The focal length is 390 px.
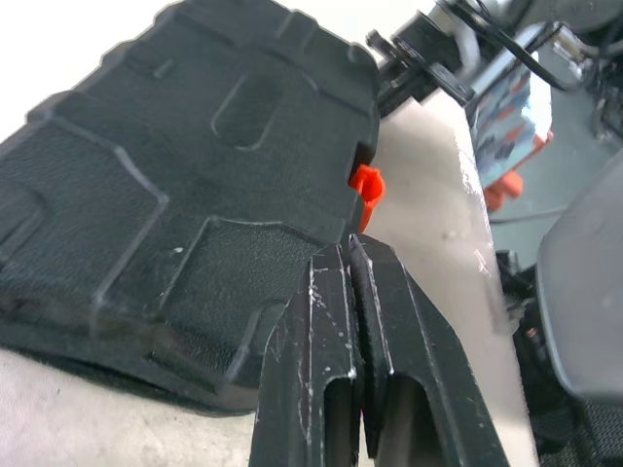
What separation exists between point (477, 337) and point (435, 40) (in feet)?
0.67

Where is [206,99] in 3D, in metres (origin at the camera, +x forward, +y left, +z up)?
(0.172, 0.047, 0.060)

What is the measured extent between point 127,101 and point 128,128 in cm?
1.7

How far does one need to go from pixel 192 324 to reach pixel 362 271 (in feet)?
0.21

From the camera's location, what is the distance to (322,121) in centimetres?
19.4

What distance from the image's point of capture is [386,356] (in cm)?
5.9

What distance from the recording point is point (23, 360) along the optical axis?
0.14 meters

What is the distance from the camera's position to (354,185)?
19.0 centimetres

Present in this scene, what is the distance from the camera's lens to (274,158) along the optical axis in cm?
16.7

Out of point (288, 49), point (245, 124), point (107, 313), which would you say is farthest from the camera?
point (288, 49)

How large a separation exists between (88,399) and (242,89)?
14.7 centimetres

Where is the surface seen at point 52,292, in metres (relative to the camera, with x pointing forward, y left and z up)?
(0.107, 0.073, -0.017)

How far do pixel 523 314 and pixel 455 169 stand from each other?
13.9cm

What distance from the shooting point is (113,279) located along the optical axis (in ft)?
0.37

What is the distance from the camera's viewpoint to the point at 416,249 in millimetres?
271

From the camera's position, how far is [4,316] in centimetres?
11.7

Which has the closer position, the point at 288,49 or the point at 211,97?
the point at 211,97

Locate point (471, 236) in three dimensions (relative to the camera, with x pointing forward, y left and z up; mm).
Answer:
(310, -128, -3)

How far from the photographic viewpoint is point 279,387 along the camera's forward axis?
0.186ft

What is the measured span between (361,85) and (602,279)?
7.47 inches

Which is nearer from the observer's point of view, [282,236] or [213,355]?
[213,355]

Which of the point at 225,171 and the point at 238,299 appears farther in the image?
the point at 225,171

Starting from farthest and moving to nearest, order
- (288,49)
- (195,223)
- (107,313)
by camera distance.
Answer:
(288,49) > (195,223) > (107,313)
